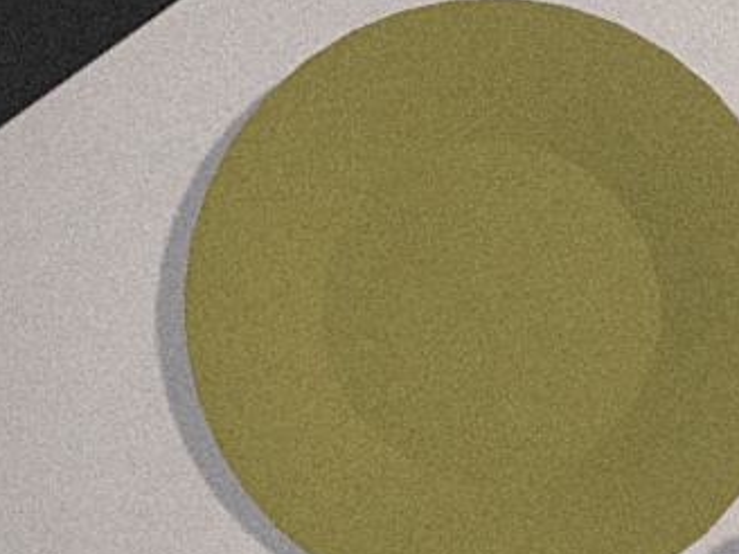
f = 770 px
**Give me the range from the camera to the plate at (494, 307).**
31.2cm.

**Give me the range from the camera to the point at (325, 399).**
32.5cm.

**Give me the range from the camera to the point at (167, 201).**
34.6cm.

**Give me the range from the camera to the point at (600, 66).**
29.1cm.

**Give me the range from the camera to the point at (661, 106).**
28.6cm.

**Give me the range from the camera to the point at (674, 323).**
29.4cm.

